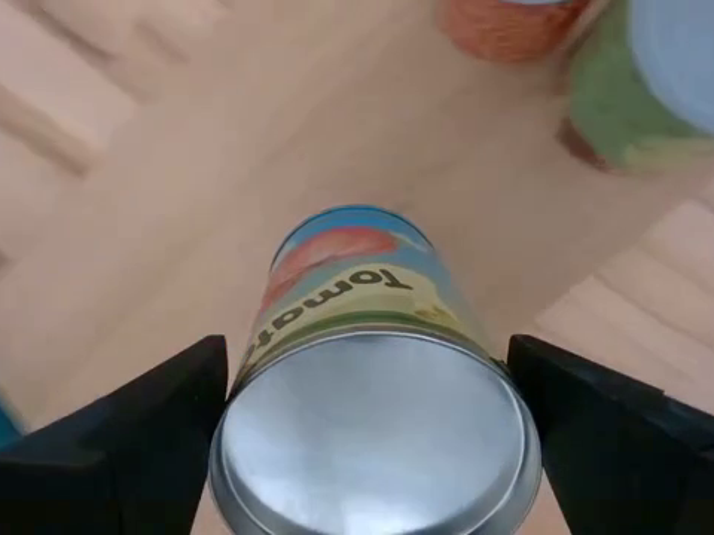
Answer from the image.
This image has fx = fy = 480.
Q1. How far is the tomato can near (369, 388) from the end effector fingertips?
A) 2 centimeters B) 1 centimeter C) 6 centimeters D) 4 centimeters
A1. A

